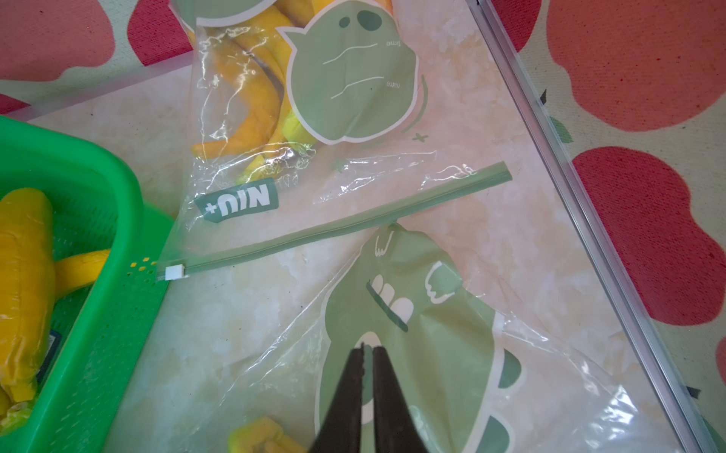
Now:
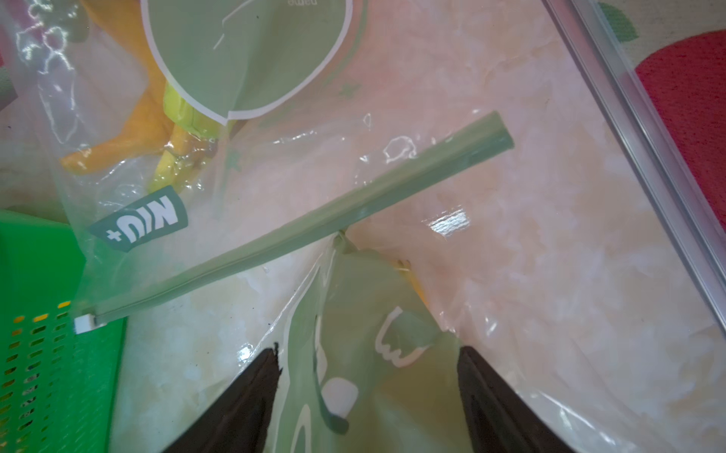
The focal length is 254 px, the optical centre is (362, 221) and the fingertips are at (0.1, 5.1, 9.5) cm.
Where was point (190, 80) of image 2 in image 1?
[308, 113]
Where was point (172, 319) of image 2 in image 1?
[211, 296]
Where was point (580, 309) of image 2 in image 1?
[540, 313]
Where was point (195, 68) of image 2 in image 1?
[314, 106]
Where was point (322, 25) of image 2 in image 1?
[399, 99]
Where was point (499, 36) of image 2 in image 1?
[492, 124]
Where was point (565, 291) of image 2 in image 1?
[530, 299]
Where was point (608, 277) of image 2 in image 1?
[557, 291]
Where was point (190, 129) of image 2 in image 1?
[293, 143]
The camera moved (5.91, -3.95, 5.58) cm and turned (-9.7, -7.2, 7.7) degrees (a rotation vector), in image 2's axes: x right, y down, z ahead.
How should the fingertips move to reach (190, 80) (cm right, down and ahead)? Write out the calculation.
Match in image 1: (308, 113)
Lens distortion: small
With the camera's turn undone = (308, 113) rotated by (9.7, 7.2, -7.7) degrees = (320, 68)
Parallax in x = 320 - 190 = 130 px
Pixels from centre = 320 - 362 = -42 px
Depth = (focal length * move right - pixels from centre * move ahead) / parallax = (254 * 5.91 - (-42) * 5.58) / 130 = (1501.14 - (-234.36)) / 130 = 1735.5 / 130 = 13.3 cm
Right of the camera ≈ -9.0 cm
Down from the camera ≈ -6.9 cm
Offset = (right, down, depth) - fingertips = (-9.0, -6.9, 13.3) - (0.1, 5.1, 9.5) = (-9.1, -12.0, 3.8) cm
Between the fingers? no
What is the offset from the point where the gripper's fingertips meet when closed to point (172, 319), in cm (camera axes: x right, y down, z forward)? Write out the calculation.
Match in image 1: (211, 296)
Lens distortion: small
With the camera's turn undone = (211, 296) rotated by (9.7, 7.2, -7.7) degrees = (263, 264)
Parallax in x = 263 - 172 = 91 px
Pixels from centre = 263 - 362 = -99 px
Depth = (focal length * move right - pixels from centre * move ahead) / parallax = (254 * 5.91 - (-99) * 5.58) / 91 = (1501.14 - (-552.42)) / 91 = 2053.56 / 91 = 22.6 cm
Right of the camera ≈ -17.0 cm
Down from the camera ≈ 8.2 cm
Offset = (right, down, depth) - fingertips = (-17.0, 8.2, 22.6) - (0.1, 5.1, 9.5) = (-17.1, 3.1, 13.1) cm
Between the fingers? no
